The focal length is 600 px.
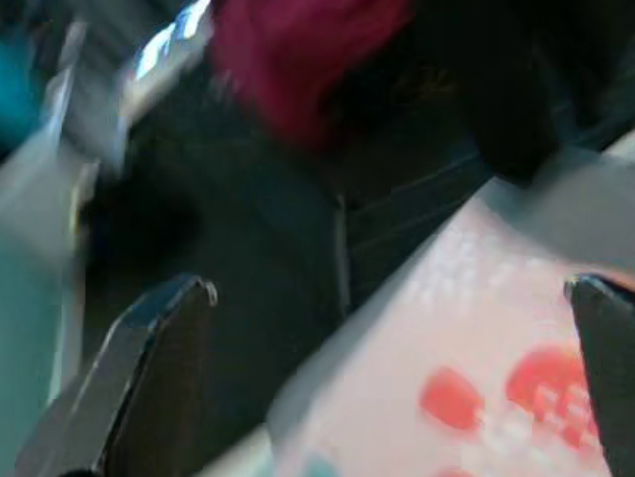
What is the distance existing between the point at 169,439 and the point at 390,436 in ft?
1.354

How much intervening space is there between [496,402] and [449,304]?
0.379 ft

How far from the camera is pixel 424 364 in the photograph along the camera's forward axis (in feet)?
1.640

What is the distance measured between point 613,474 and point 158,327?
0.244 ft

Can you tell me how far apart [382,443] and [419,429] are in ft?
0.114

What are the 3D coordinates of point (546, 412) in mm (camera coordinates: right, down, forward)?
(160, 122, 408)

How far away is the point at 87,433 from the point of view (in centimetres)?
7.2

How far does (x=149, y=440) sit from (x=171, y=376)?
1.1 centimetres

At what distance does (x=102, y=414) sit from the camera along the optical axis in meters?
0.074

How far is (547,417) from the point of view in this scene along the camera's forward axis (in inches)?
15.96

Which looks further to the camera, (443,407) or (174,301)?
(443,407)

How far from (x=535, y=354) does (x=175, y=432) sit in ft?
1.325

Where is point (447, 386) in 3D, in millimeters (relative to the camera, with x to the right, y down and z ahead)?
(103, 117, 467)

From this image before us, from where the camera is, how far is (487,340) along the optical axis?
0.477m

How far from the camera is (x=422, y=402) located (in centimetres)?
47.2

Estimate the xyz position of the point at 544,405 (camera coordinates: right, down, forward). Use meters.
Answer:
(0.160, 0.118, 0.412)

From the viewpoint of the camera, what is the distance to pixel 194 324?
105 mm

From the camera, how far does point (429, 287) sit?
1.840ft

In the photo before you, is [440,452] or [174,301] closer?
[174,301]

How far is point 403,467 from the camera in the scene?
445mm
